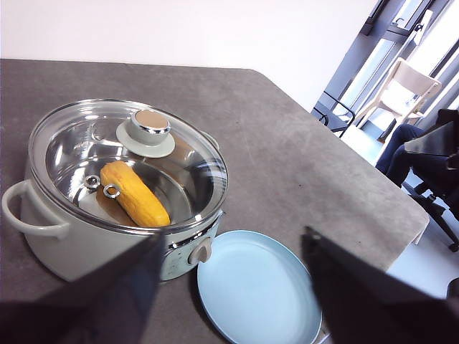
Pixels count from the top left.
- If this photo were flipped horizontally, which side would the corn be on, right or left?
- right
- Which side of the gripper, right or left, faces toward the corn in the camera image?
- left
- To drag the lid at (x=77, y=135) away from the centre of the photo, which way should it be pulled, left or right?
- left
